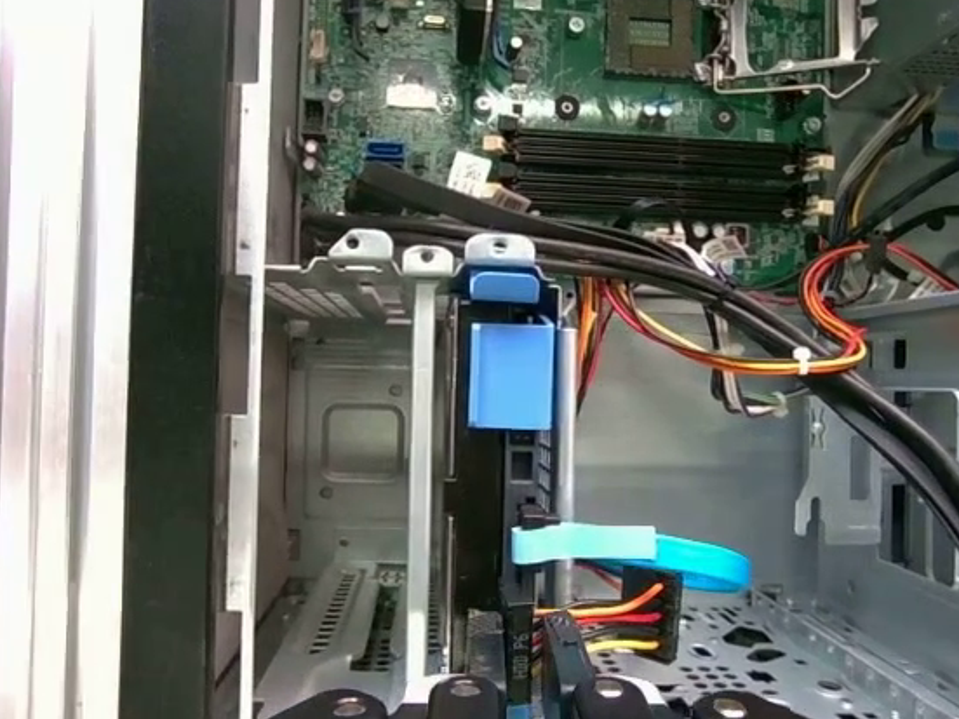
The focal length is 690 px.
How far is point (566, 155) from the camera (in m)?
0.311
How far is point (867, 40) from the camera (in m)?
0.305
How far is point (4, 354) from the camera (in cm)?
31.1
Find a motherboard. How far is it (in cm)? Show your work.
Pixel: (543, 60)
Edge pixels: (301, 113), (824, 113)
Span in pixels = 824 - 301 = 523 px
Real span ≈ 24.4 cm
Distance from the camera = focal length × real span / span in pixels = 690 × 24.4 / 523 = 32.2 cm
